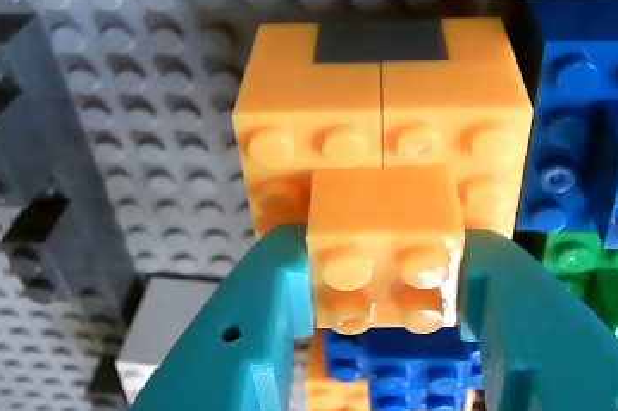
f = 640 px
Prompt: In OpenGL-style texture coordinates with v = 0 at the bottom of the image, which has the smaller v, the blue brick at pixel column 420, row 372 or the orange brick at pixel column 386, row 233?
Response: the blue brick

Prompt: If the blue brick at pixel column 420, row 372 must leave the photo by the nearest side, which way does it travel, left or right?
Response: right

